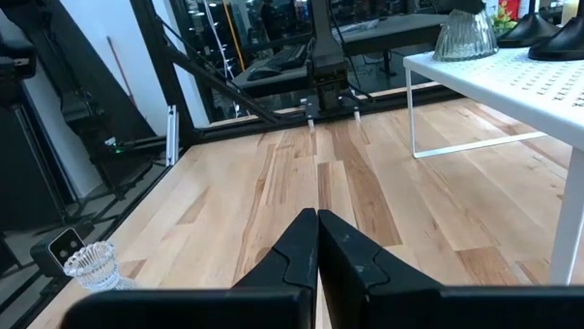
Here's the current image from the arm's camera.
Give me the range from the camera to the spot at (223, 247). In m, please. 0.393
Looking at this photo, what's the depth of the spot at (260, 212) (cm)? 44.9
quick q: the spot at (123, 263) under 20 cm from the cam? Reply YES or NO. NO
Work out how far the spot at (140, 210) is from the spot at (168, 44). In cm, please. 37.1
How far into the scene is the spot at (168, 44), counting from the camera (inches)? 26.9
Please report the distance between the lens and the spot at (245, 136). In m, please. 0.770
